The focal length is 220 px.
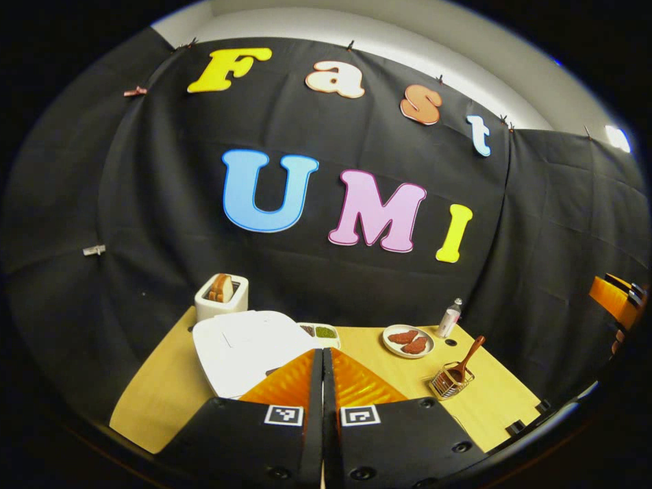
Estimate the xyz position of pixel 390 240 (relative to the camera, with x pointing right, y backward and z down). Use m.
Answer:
(0.243, -0.807, -0.020)

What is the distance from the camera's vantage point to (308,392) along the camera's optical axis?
77 millimetres

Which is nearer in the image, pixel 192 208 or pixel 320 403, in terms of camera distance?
pixel 320 403

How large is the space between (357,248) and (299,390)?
74.0cm

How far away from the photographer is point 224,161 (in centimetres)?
63.2

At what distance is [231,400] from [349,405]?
4.8cm

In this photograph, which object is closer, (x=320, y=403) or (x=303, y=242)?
(x=320, y=403)

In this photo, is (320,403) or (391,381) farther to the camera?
(391,381)

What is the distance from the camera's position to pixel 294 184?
70.9 cm

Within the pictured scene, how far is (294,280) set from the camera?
791mm

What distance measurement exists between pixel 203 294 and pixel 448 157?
1085 mm

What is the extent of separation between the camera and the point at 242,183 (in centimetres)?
66.7

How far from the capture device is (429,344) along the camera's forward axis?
2.215 feet

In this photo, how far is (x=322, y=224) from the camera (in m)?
0.760

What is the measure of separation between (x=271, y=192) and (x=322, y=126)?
1.075ft

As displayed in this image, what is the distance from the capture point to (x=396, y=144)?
2.394ft

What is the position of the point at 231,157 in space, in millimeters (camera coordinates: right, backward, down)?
(-312, -633, -335)
